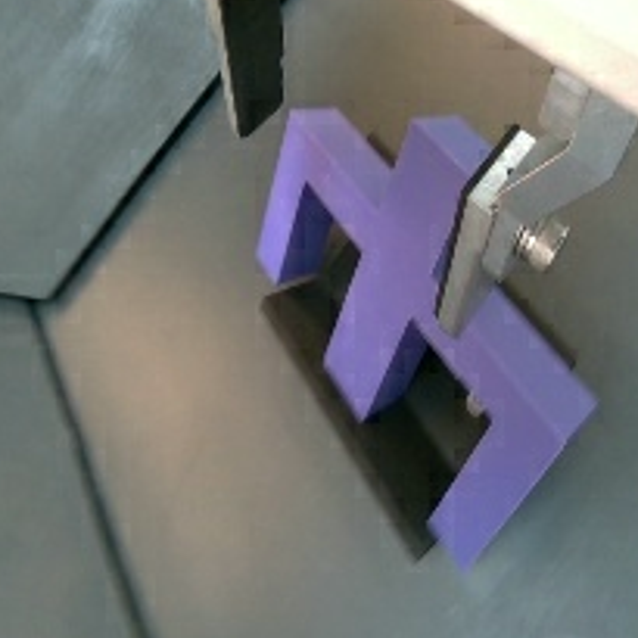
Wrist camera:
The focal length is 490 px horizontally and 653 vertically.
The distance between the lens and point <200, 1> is 32.6 cm.
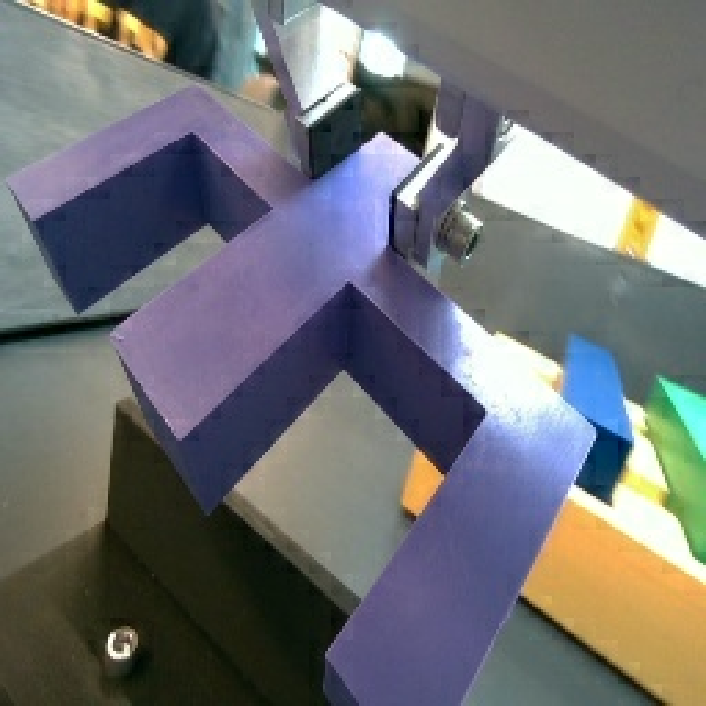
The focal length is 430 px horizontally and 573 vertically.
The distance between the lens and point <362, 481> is 27.1 cm.
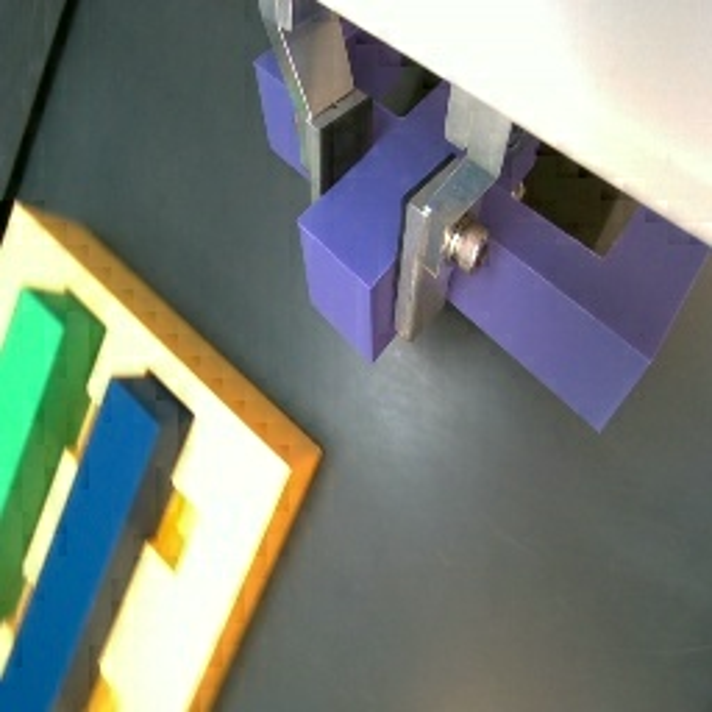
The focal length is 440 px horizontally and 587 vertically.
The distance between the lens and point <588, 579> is 23.6 cm.
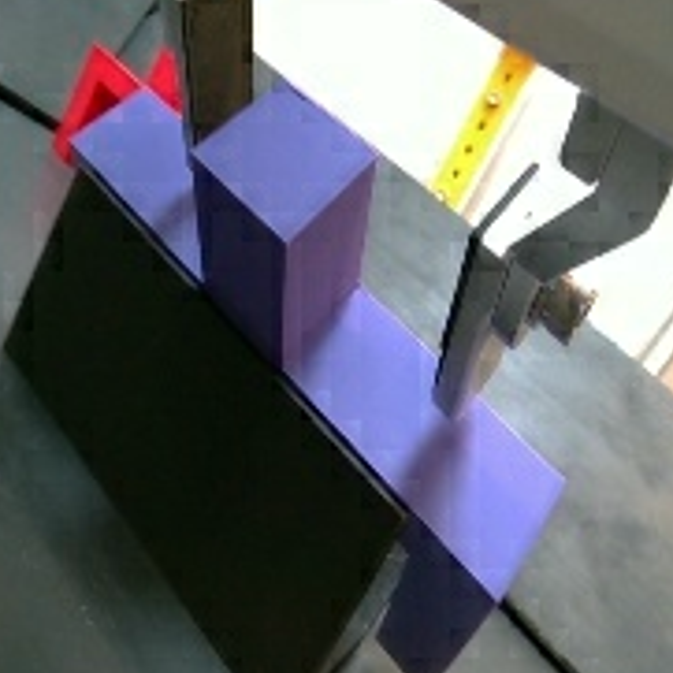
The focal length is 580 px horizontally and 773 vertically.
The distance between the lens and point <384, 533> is 12.8 cm.
